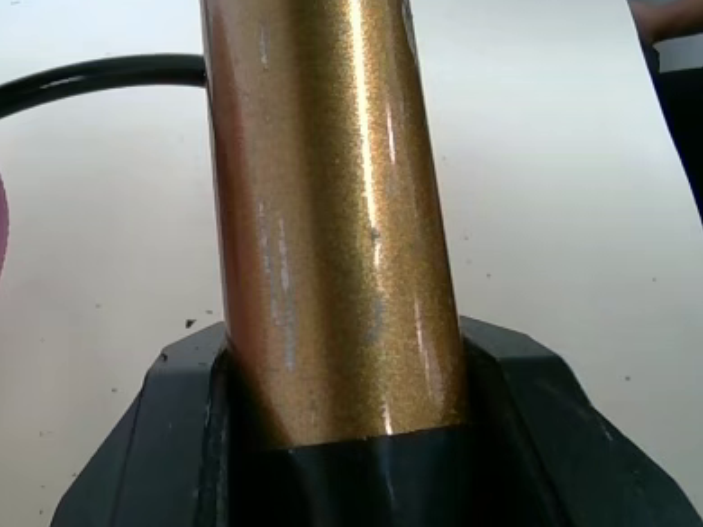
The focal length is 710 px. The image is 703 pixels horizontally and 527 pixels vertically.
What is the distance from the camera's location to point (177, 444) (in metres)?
0.06

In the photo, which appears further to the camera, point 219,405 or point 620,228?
point 620,228

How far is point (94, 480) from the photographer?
0.06 meters

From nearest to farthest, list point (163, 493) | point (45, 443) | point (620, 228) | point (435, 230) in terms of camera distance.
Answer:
point (163, 493), point (435, 230), point (45, 443), point (620, 228)

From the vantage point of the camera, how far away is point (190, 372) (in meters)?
0.07

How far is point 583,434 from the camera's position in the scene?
6.7 cm

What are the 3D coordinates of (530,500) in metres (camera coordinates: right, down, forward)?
(0.015, 0.020, 0.064)

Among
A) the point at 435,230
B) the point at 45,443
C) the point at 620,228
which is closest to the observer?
the point at 435,230

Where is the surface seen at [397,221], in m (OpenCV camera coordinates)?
(0.005, -0.005, 0.077)

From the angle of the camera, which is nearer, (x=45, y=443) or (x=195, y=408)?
(x=195, y=408)

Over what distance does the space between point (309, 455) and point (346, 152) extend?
0.103 feet

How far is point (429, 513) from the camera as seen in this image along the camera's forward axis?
2.76 inches

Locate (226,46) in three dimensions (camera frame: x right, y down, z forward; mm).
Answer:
(-14, -25, 82)

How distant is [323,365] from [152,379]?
0.058 feet

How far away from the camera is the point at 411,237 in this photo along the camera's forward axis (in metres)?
0.08

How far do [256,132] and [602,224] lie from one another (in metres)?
0.25

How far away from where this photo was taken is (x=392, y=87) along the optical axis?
0.266 ft

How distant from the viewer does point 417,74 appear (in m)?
0.09

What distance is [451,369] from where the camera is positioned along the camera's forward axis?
0.250 feet

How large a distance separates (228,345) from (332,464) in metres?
0.02

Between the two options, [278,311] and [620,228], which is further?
[620,228]

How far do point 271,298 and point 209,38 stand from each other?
0.109 ft
